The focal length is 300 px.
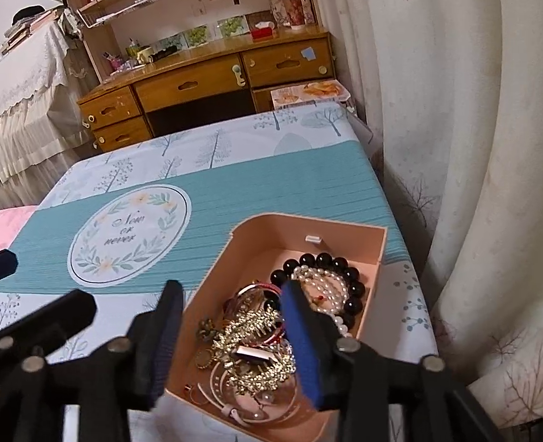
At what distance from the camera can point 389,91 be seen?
410 millimetres

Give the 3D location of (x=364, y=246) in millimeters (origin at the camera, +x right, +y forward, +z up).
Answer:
(81, 252, -22)

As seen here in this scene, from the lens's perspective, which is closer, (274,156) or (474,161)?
(474,161)

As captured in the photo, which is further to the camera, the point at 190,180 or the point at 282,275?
the point at 190,180

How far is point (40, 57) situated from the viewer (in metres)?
1.025

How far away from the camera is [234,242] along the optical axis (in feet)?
0.866

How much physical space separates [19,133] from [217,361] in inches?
67.07

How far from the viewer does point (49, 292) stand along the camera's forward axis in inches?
12.37

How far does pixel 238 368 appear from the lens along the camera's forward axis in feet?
0.626

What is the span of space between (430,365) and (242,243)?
217 mm

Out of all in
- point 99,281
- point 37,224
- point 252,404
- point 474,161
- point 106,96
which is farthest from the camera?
point 106,96

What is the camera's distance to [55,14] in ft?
3.165

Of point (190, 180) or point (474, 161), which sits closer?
point (474, 161)

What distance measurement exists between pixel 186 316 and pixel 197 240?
0.456 feet

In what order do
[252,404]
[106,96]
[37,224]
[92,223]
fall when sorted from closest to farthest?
[252,404]
[92,223]
[37,224]
[106,96]

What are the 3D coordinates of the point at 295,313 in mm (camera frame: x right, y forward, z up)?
(9, 102, -32)

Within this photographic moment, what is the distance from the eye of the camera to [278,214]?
0.880ft

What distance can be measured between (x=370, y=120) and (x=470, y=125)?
492 mm

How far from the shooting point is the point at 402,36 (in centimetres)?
32.2

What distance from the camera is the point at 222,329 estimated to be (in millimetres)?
238

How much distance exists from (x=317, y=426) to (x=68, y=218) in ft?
1.660

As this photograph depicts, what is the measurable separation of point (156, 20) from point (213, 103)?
0.765 metres

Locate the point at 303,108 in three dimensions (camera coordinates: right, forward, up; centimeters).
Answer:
(6.8, 55.9, 21.9)
